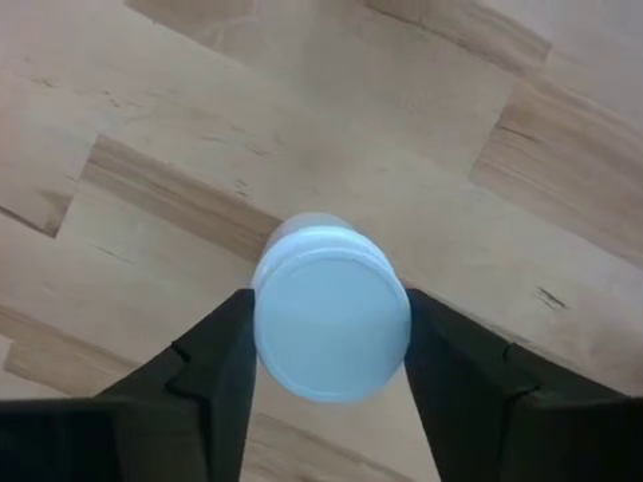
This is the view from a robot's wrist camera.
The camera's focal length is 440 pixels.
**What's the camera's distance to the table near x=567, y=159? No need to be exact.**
Roughly 17 centimeters.

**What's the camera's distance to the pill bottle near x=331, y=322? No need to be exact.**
Roughly 9 centimeters.

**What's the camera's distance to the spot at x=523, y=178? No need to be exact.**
Roughly 17 centimeters.

